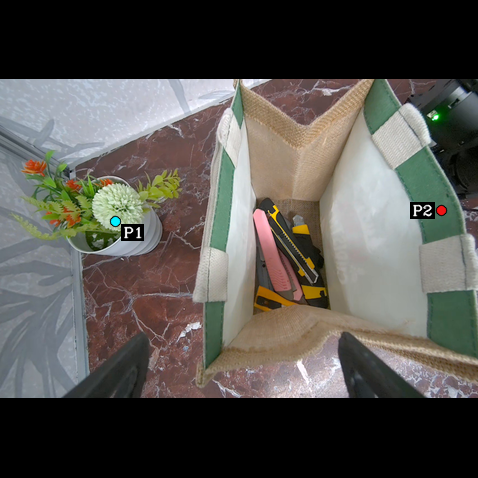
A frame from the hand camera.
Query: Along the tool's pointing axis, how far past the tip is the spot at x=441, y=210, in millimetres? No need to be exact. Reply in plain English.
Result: For the fingertips to be even with the spot at x=441, y=210, the arm must advance 80 mm.
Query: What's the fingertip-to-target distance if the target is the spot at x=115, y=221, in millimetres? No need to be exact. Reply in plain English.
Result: The spot at x=115, y=221 lies roughly 253 mm from the fingertips.
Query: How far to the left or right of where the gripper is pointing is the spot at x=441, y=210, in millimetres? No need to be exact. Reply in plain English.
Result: Measured left/right from the fingertips, the spot at x=441, y=210 sits 157 mm to the right.
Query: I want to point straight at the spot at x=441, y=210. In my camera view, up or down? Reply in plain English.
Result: In the wrist camera image, pointing straight at the spot at x=441, y=210 requires the gripper to move up.
